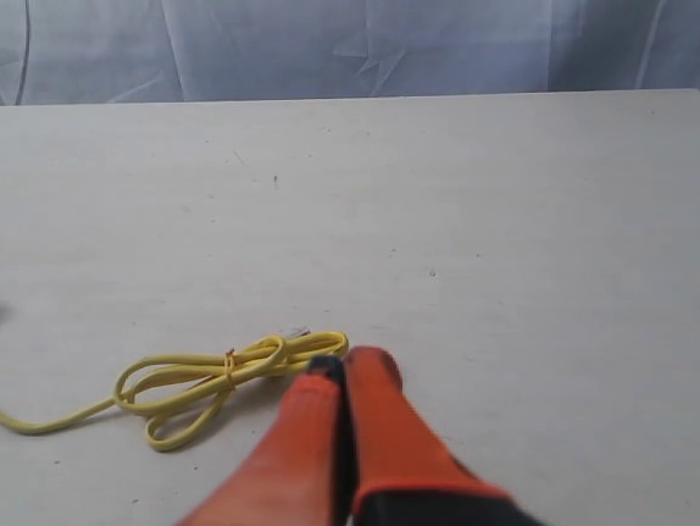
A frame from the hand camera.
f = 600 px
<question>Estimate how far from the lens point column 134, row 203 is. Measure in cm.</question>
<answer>approximately 50.1 cm</answer>
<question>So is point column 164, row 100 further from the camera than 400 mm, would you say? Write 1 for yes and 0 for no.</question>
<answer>1</answer>
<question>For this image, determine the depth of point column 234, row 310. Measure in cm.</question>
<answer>approximately 39.3 cm</answer>
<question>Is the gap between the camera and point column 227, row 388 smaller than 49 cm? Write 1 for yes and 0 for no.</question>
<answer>1</answer>
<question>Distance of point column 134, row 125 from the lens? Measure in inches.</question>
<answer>approximately 24.5 in</answer>
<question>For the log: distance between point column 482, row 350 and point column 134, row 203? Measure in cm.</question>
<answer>approximately 31.2 cm</answer>
